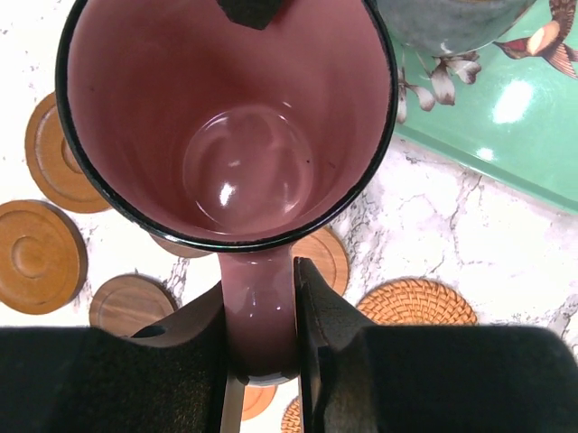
**Question:** Work out how far point (236, 292) is from the camera's viewpoint. (Unit: centimetres) Format: JSON
**Answer:** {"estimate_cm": 9.7}

**Question:** hey which is further back, point (512, 131) or point (207, 264)
Format: JSON
**Answer:** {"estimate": "point (207, 264)"}

**Question:** How far into the scene is point (408, 64), counting from the camera? (Unit: centimetres) Format: JSON
**Answer:** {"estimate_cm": 26.1}

**Question:** Can you tell how far point (499, 161) is from the camera? (Unit: centimetres) Format: JSON
**Answer:** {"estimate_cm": 26.1}

**Question:** depth from camera for point (414, 206)
(Unit: centimetres) Format: JSON
**Answer:** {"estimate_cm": 27.8}

**Question:** Is the camera more than 49cm away from point (460, 152)? Format: JSON
**Answer:** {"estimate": false}

